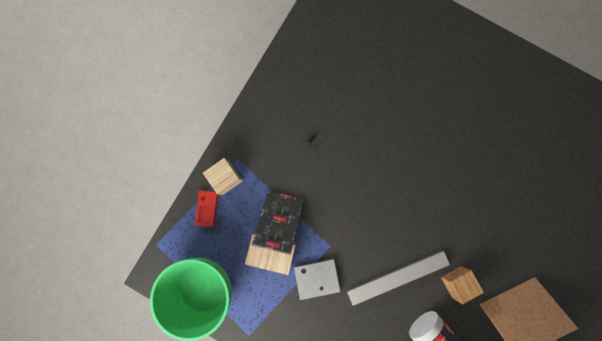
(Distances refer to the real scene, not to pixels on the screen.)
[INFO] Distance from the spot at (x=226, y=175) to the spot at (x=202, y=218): 106mm
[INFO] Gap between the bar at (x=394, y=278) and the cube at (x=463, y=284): 15mm
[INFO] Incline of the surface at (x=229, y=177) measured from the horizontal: 0°
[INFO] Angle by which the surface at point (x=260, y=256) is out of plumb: 90°
